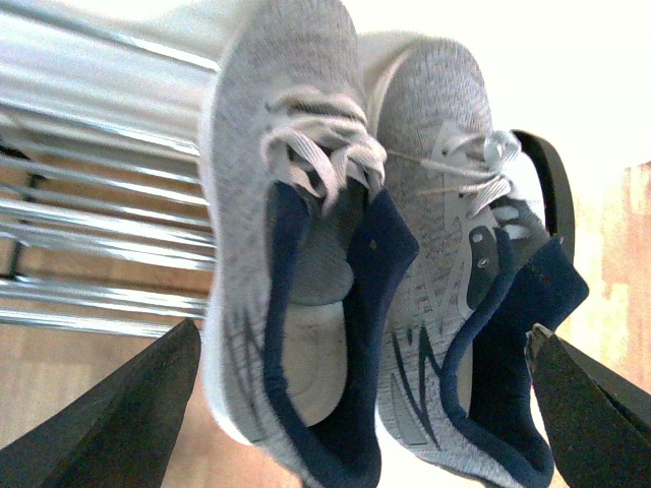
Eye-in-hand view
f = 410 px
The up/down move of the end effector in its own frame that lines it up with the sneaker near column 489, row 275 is 0.026 m down.
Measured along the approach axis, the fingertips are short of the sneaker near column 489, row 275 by 0.066 m.
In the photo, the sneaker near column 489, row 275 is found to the right of the gripper.
